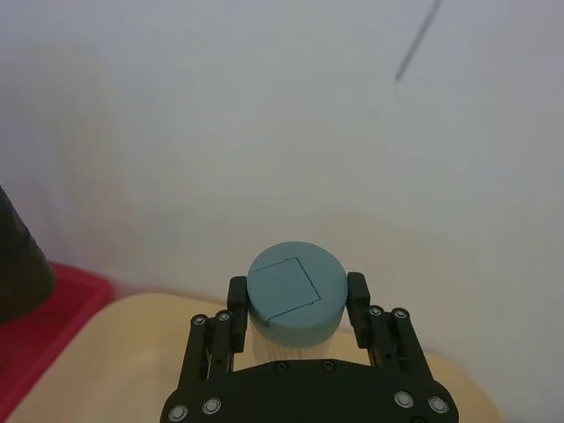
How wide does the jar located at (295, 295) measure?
It measures about 5 cm.
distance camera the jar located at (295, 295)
Depth: 17 cm.
